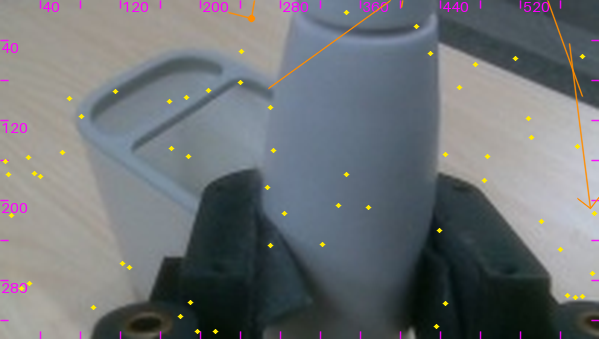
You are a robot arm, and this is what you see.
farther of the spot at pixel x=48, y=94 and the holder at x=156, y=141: the spot at pixel x=48, y=94
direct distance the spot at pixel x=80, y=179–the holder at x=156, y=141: 0.152 m
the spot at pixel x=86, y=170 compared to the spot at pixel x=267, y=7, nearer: the spot at pixel x=86, y=170
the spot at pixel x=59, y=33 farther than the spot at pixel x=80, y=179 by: 0.122 m
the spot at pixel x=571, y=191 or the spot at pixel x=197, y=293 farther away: the spot at pixel x=571, y=191
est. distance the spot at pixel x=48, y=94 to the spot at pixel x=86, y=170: 0.091 m
